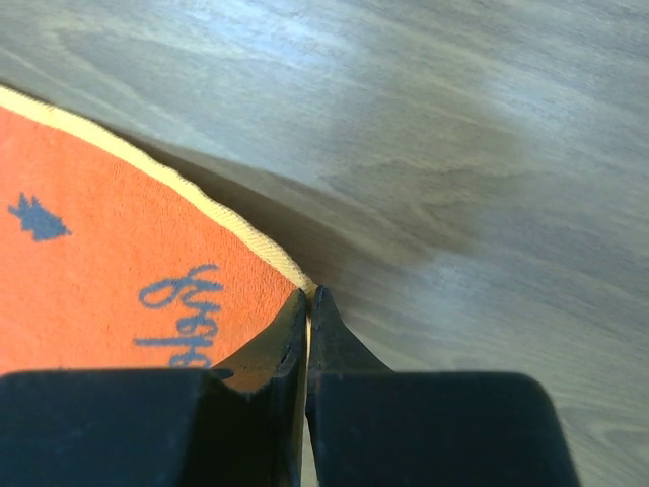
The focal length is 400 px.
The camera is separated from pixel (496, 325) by 17.0 centimetres.
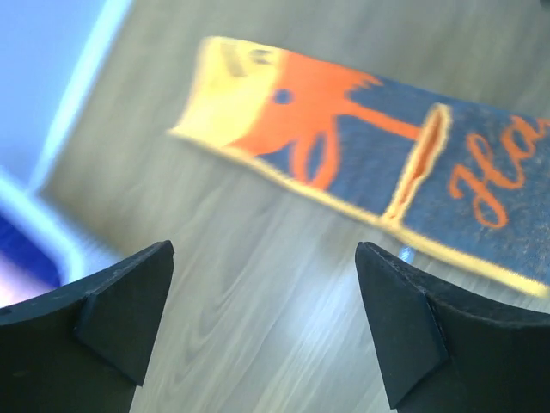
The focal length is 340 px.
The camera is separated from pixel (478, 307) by 7.5 centimetres.
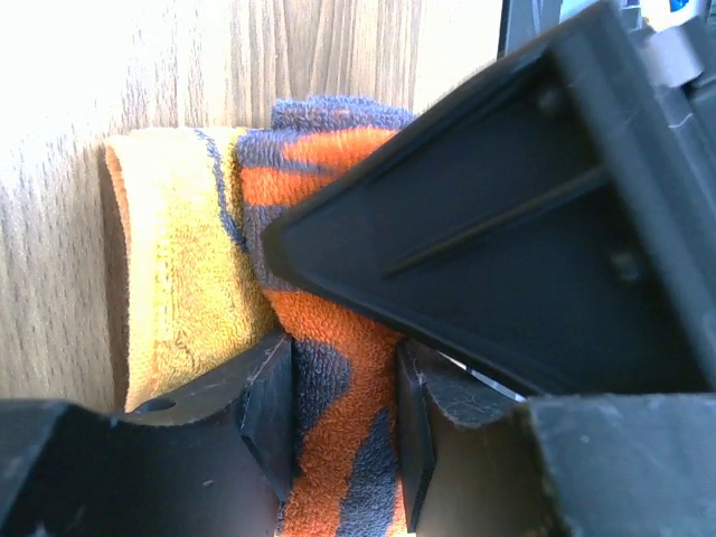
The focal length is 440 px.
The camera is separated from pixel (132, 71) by 9.7 centimetres.
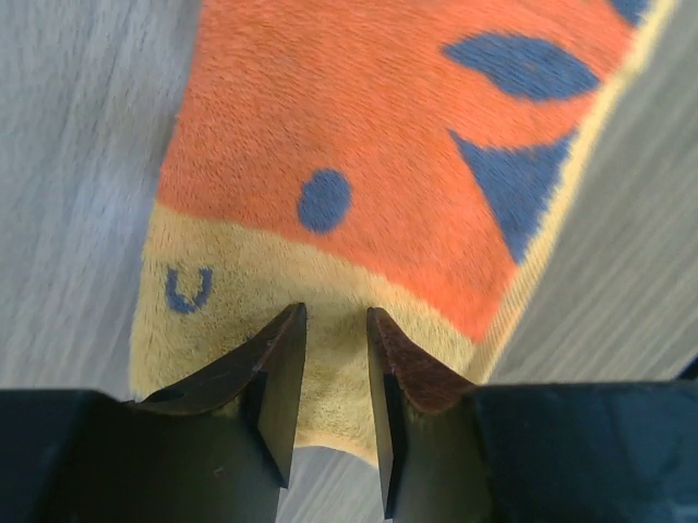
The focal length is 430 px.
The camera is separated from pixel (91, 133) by 11.5 centimetres.
